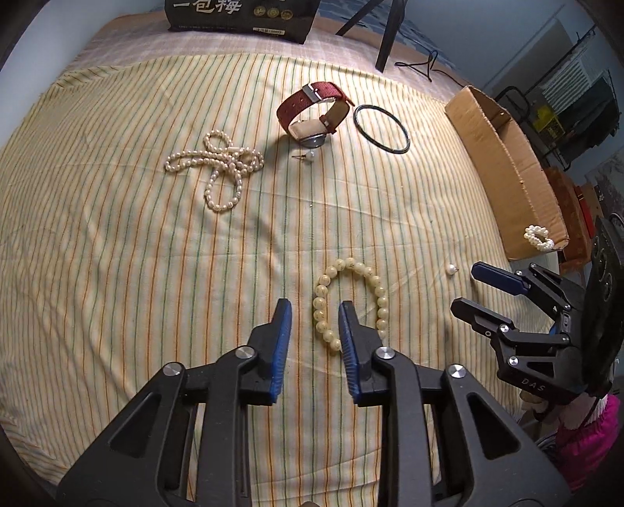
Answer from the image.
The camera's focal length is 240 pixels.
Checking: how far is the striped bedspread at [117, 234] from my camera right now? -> 12.1 cm
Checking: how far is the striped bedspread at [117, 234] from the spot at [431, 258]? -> 24.0 cm
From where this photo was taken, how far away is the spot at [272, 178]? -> 16.7 cm
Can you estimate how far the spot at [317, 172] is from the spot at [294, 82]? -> 12.4 cm
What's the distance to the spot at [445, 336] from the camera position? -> 16.8 cm
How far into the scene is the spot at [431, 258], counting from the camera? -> 18.6 cm
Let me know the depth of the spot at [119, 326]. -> 10.5 cm
